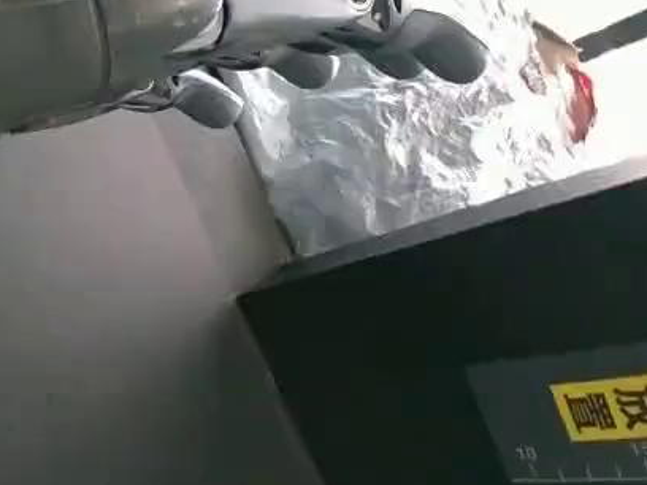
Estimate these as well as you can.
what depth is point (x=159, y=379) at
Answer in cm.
Estimated at 26.3 cm.
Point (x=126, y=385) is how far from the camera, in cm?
About 25.1 cm from the camera.
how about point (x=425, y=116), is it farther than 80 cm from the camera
no
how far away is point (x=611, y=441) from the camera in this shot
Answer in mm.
Close to 228 mm.
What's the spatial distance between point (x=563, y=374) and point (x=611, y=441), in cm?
Approximately 2.7 cm.
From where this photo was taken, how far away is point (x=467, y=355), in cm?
I'd say 24.9 cm.
